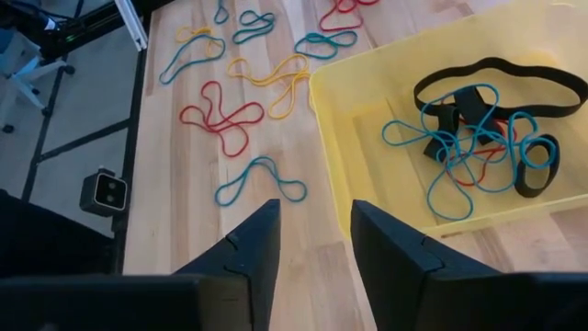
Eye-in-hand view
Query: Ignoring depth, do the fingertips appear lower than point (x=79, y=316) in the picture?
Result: no
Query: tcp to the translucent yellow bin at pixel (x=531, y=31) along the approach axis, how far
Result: approximately 22.7 cm
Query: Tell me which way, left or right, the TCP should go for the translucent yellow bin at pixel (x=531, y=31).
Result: right
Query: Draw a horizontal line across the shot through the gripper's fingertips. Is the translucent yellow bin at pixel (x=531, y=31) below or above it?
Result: above
